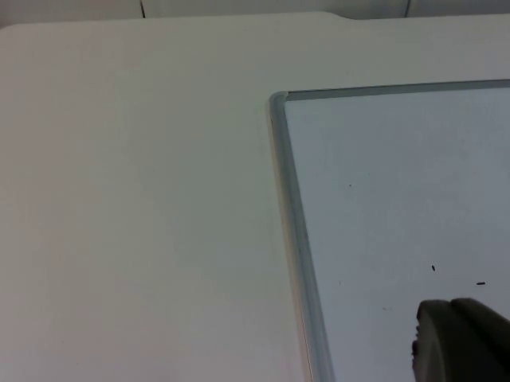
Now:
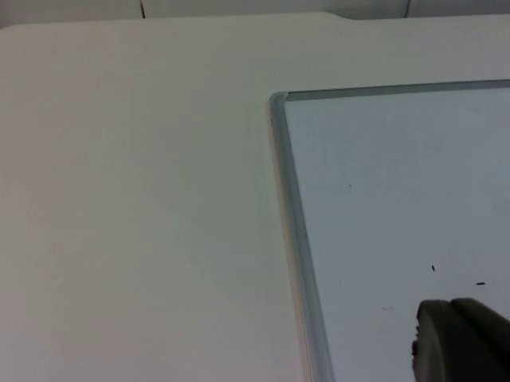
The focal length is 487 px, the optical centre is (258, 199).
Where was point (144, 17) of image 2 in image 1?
[144, 17]
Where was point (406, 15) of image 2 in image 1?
[406, 15]
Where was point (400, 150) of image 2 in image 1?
[400, 150]
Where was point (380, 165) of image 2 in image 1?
[380, 165]
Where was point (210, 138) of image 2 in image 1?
[210, 138]
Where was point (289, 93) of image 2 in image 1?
[289, 93]
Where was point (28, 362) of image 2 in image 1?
[28, 363]
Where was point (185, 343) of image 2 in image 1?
[185, 343]
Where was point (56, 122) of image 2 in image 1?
[56, 122]
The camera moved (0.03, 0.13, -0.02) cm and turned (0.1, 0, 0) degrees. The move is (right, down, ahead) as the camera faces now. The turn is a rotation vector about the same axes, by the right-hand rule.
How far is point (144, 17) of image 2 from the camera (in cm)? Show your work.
Match in image 1: (144, 17)
Lens distortion: small
With the camera's turn undone = (144, 17) rotated by (-0.1, 0, 0) degrees = (144, 18)
Parallax in y = 18 - 17 = 1 px, too small to triangulate
Depth by eye ≈ 72.1 cm
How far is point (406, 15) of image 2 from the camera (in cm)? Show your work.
Match in image 1: (406, 15)
Lens distortion: small
With the camera's turn undone = (406, 15) rotated by (-0.1, 0, 0) degrees = (406, 16)
Parallax in y = 16 - 15 = 1 px, too small to triangulate
Depth by eye ≈ 78.6 cm
